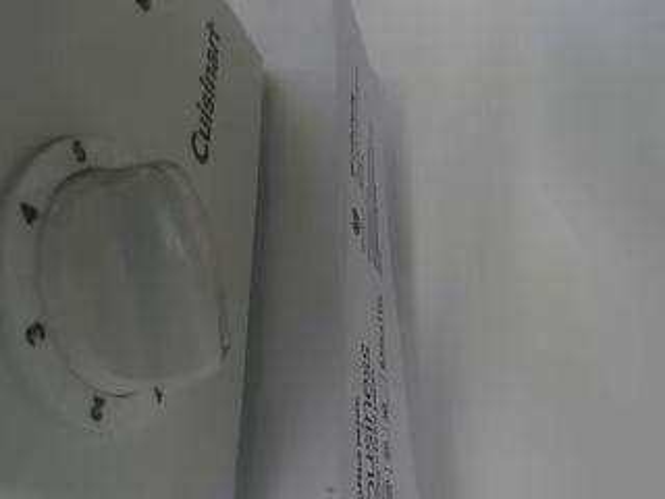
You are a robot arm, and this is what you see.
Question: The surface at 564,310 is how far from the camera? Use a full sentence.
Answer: Looking through the camera, the surface at 564,310 is about 0.201 m away.

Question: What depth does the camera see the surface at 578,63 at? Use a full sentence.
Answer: The image puts the surface at 578,63 at a depth of 0.239 m.

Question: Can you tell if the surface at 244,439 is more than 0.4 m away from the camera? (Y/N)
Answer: N

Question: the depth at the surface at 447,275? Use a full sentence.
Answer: The distance between the camera and the surface at 447,275 comes out to 0.218 m.

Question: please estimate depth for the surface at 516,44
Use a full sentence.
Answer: The image puts the surface at 516,44 at a depth of 0.251 m.

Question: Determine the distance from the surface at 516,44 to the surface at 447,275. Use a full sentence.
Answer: A string stretched from the surface at 516,44 to the surface at 447,275 would measure 0.102 m.

